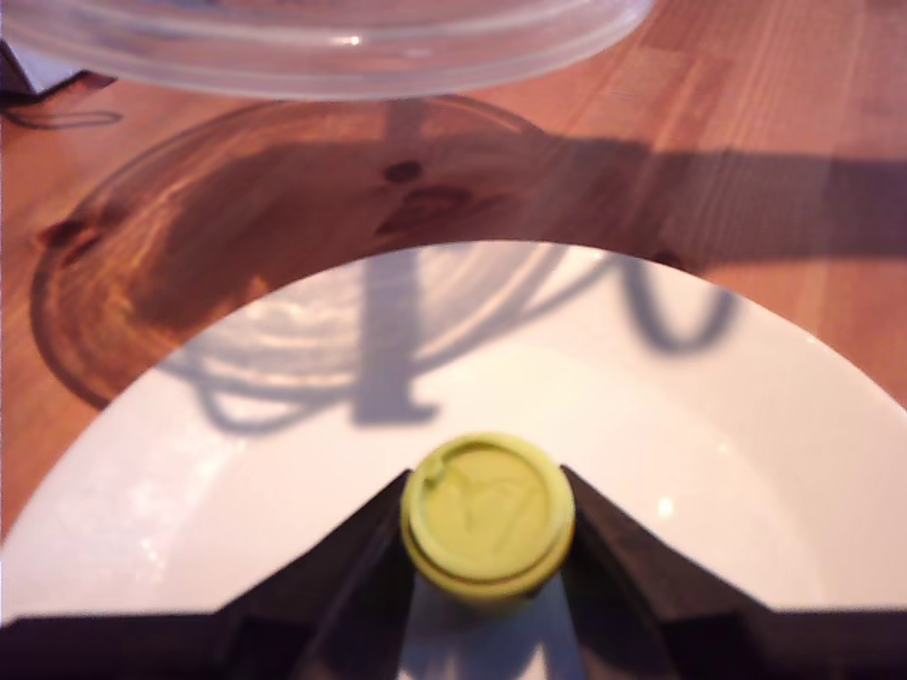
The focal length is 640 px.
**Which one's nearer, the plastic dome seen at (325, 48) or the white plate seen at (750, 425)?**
The plastic dome

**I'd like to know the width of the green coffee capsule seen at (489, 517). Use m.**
Roughly 0.030 metres

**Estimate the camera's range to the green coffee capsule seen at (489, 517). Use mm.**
Roughly 108 millimetres

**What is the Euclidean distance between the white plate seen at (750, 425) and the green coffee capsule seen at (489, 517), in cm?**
Roughly 7.9 centimetres

